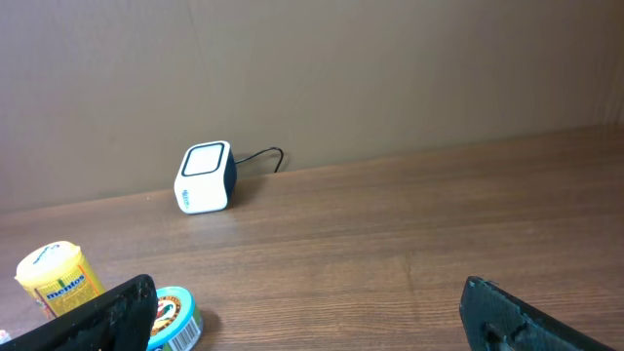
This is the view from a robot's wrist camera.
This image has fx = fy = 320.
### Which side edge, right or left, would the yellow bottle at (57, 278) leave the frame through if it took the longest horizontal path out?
right

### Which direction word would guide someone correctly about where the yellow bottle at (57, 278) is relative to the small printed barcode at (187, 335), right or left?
left

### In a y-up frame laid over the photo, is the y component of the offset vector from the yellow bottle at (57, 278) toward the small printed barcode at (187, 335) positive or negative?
negative

